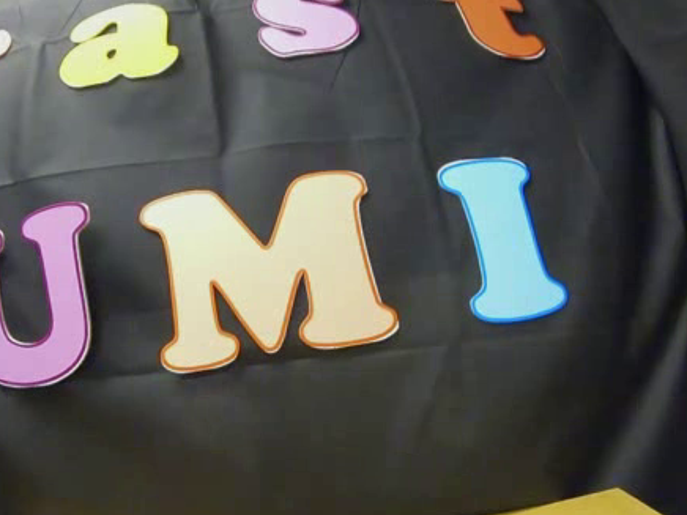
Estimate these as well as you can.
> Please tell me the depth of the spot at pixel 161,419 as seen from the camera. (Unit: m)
About 0.683 m from the camera.
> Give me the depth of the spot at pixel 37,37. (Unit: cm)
Roughly 84.2 cm.
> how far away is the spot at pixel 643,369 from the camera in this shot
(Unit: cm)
Close to 80.0 cm.
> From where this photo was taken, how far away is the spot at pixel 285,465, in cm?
I'd estimate 69.7 cm.
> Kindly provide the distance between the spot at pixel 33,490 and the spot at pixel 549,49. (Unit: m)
~1.397 m
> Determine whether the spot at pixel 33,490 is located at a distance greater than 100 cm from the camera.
No
